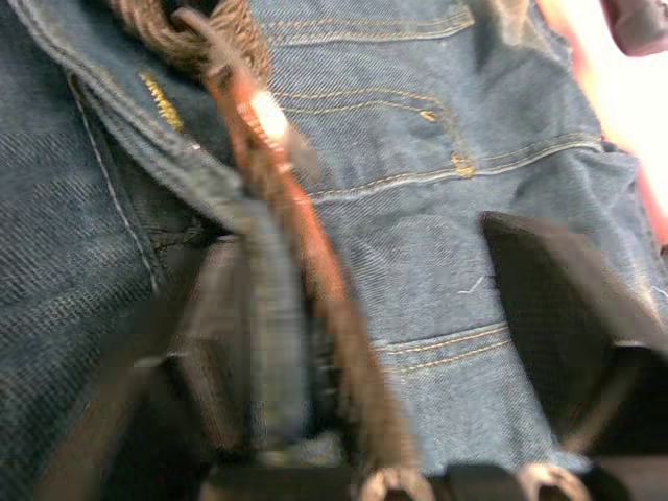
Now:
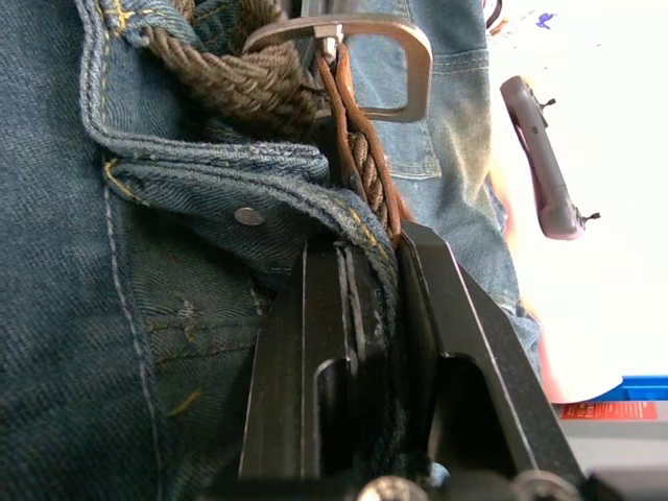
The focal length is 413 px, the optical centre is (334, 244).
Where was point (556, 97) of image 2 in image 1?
out of view
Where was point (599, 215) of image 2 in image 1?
out of view
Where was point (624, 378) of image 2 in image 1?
out of view
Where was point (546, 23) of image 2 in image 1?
out of view
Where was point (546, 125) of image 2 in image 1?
out of view
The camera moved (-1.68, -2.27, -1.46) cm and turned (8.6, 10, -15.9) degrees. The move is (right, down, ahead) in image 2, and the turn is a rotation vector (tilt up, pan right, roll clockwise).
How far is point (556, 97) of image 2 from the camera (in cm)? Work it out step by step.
In image 1: out of view, so can't triangulate
Depth ≈ 58.0 cm
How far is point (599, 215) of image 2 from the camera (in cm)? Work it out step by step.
In image 1: out of view, so can't triangulate
Depth ≈ 53.0 cm
